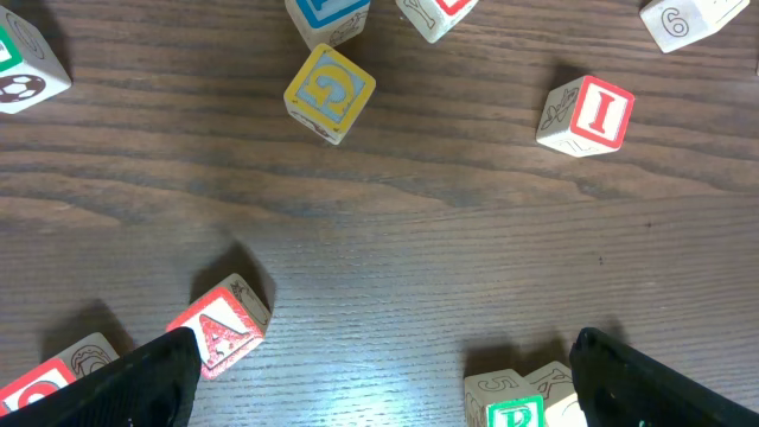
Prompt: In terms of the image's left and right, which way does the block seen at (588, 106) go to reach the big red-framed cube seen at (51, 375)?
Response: left

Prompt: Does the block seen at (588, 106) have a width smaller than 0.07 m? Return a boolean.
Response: true

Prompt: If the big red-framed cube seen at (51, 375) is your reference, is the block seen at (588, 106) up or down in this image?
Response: up

